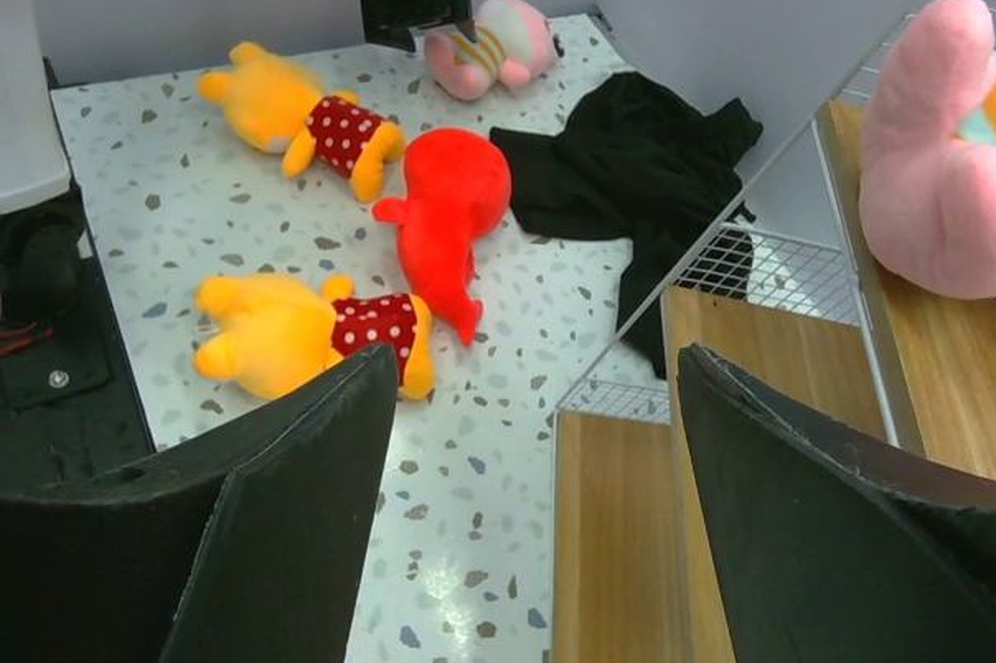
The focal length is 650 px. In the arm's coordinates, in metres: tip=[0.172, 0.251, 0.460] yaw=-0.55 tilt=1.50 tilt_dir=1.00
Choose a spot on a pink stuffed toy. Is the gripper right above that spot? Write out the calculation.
Pink stuffed toy: at (958, 131)
Spot straight below the gripper: (390, 623)
Offset right in the picture ≈ 0.133 m
Offset up in the picture ≈ 0.087 m
Picture right, in the arm's axes = (cos(yaw), sin(yaw)) = (cos(-0.55), sin(-0.55)) = (0.853, -0.523)
Picture up, in the arm's axes = (-sin(yaw), cos(yaw)) = (0.523, 0.853)
Move = offset right × picture right + offset up × picture up = 0.133 × (0.853, -0.523) + 0.087 × (0.523, 0.853) = (0.159, 0.005) m
New position = tip + move = (0.172, 0.251) + (0.159, 0.005) = (0.331, 0.256) m
Distance to move = √(0.159² + 0.005²) = 0.159 m
Lined up (within 0.02 m)? 0.159 ≥ 0.02, so no
